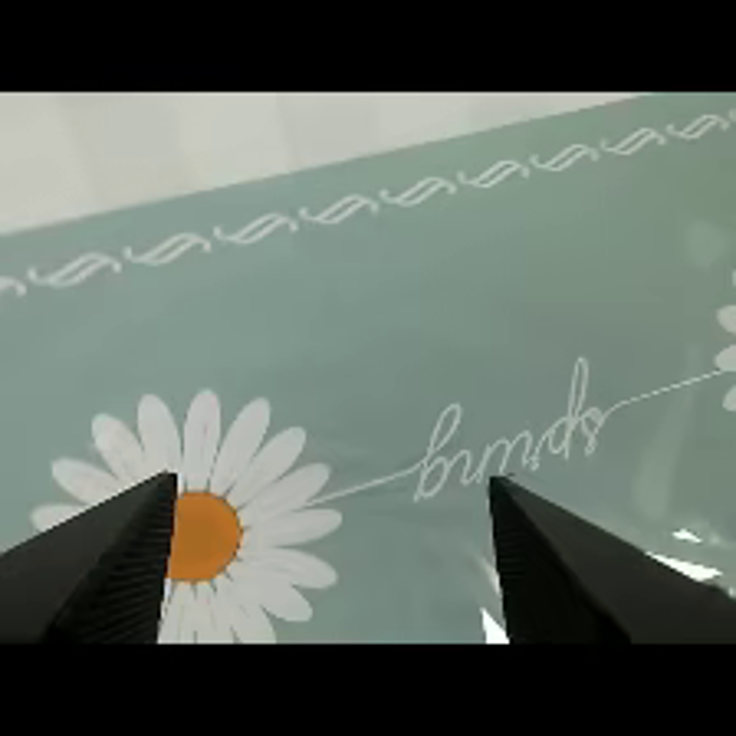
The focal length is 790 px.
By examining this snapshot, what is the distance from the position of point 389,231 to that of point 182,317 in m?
0.092

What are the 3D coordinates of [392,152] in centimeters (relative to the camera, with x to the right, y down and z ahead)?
(2.0, -9.3, 32.3)

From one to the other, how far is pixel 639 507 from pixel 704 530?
0.041 metres

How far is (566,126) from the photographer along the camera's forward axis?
34.3 centimetres

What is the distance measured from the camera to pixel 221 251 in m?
0.308

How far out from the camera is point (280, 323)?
1.040ft

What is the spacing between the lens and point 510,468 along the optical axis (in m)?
0.353

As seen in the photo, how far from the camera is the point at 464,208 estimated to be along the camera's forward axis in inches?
13.16

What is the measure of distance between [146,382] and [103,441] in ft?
0.091

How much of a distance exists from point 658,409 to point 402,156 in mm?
170

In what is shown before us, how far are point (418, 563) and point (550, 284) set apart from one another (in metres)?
0.136

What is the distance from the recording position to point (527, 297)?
1.137ft

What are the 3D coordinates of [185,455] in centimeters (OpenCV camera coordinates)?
(-6.2, 2.9, 31.1)

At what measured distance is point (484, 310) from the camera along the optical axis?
341mm

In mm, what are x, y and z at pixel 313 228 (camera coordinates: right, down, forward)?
(-12, -61, 317)

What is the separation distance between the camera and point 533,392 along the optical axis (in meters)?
0.352

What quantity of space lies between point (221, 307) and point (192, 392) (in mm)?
36

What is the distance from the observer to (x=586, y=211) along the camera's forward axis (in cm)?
35.0
